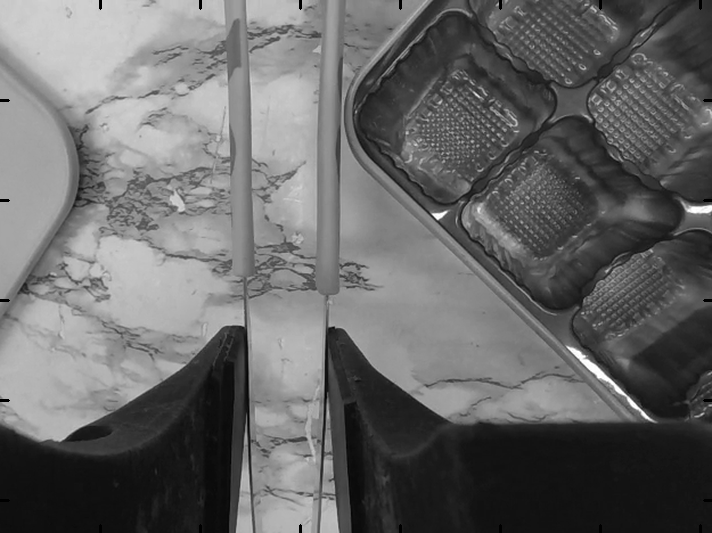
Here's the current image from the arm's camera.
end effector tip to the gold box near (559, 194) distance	11.1 centimeters.
